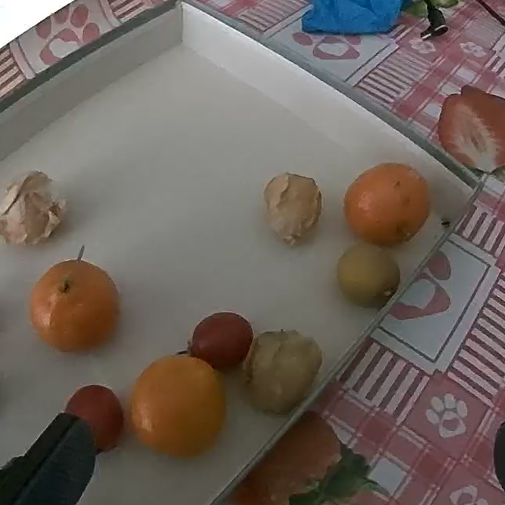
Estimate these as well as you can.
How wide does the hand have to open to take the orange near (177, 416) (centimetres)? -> It measures about 3.3 cm.
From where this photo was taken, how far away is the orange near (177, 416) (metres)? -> It's about 0.152 m away.
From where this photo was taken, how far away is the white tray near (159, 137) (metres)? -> The camera is 0.241 m from the white tray near (159, 137).
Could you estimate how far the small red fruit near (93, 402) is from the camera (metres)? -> Looks like 0.161 m.
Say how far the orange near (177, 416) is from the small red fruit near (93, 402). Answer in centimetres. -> Straight line: 3.5 cm.
